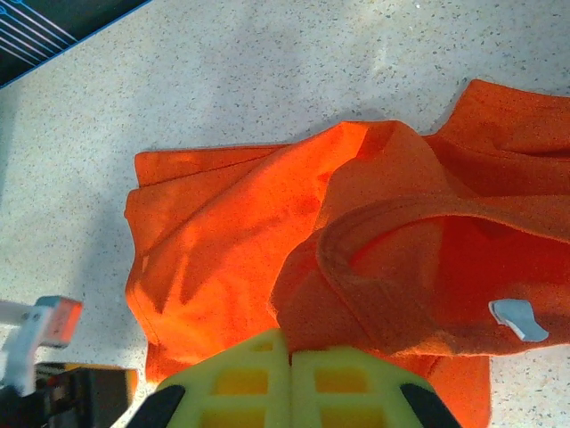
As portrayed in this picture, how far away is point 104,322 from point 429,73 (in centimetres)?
48.4

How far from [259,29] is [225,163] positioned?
0.557 feet

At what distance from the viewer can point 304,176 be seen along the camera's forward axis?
35.0 centimetres

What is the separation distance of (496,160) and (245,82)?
0.933 ft

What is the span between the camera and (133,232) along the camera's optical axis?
44.3cm

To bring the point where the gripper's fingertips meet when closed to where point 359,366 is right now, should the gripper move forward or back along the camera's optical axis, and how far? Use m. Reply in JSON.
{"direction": "back", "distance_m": 0.023}

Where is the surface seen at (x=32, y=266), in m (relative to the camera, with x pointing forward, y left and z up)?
(0.531, 0.391, -0.075)

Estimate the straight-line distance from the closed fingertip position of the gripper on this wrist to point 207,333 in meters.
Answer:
0.306

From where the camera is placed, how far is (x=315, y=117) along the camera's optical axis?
375mm

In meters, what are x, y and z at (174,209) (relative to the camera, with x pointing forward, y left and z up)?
(0.419, 0.135, 0.009)

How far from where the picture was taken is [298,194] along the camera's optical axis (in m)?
0.353

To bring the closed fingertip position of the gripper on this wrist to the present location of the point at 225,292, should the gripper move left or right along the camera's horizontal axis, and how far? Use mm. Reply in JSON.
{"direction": "left", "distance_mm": 66}

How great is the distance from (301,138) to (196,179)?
133 millimetres

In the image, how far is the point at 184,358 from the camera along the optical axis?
39.3 centimetres

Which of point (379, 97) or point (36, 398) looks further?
point (379, 97)

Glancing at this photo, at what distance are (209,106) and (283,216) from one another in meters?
0.183

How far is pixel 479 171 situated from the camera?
0.939ft

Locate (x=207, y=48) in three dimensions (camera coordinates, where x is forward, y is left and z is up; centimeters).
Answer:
(45.0, 10.2, 21.9)

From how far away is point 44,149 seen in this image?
0.558m

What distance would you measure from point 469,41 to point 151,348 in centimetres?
46.7

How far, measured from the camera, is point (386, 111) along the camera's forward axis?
0.346 m

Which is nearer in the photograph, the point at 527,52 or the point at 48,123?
the point at 527,52

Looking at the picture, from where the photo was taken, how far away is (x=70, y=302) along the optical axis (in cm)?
31.2

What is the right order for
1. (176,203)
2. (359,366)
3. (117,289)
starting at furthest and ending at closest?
(117,289)
(176,203)
(359,366)

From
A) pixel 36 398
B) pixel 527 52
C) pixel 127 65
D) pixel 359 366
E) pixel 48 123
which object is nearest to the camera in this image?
pixel 359 366

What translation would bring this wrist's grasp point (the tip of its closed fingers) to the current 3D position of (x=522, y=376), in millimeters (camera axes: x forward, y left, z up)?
(180, -185, -91)

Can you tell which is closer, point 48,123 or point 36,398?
point 36,398
